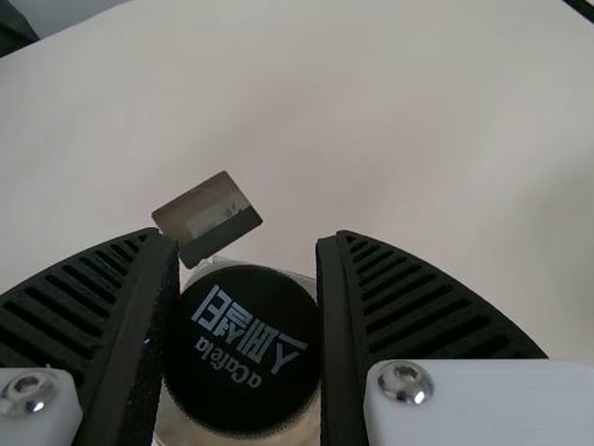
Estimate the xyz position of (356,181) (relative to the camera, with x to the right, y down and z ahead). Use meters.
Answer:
(0.043, -0.031, 0.348)

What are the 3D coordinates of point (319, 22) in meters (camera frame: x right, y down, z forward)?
(0.020, -0.177, 0.412)

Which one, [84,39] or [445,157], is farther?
[84,39]

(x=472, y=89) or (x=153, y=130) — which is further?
(x=472, y=89)

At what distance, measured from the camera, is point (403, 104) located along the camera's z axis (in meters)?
0.379

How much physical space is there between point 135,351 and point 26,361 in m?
0.017

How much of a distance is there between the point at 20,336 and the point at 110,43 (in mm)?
374

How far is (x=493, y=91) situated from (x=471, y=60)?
3.5cm

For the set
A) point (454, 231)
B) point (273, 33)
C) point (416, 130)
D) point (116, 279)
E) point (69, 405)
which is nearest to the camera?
point (69, 405)

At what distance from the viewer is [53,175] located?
34.0 cm

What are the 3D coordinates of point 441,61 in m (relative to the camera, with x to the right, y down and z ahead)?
(0.122, -0.136, 0.399)

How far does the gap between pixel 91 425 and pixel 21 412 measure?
0.010m

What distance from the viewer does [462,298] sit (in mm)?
94

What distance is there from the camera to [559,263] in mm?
328

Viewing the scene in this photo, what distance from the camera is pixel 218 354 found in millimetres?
107

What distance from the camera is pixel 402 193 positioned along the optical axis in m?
0.346

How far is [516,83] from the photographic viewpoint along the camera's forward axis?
39.2 centimetres

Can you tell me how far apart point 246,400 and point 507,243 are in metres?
0.278

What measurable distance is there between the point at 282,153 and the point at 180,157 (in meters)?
0.077

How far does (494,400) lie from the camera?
67 millimetres

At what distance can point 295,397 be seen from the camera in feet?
0.346

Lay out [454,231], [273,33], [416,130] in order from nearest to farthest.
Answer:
[454,231] < [416,130] < [273,33]

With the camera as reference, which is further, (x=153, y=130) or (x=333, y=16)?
(x=333, y=16)
